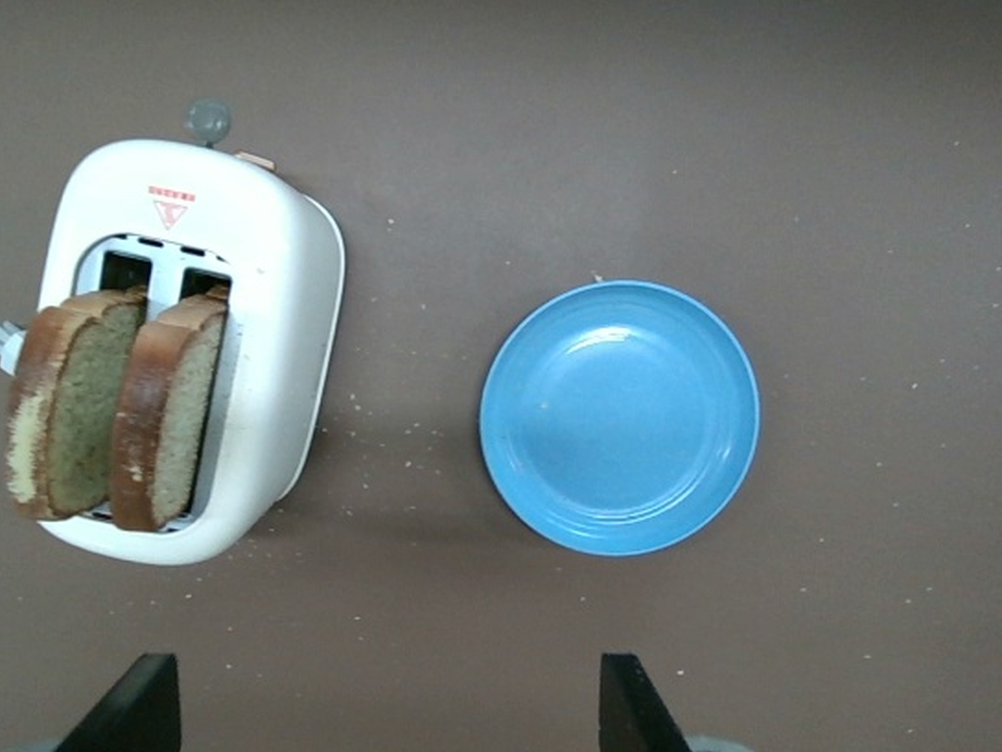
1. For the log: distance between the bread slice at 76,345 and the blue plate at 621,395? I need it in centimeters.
Roughly 35.9 centimeters.
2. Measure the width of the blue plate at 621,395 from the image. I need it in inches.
Approximately 7.7 inches.
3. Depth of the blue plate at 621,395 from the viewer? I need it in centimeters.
I'd say 51.9 centimeters.
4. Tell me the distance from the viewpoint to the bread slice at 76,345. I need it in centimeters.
Approximately 30.8 centimeters.
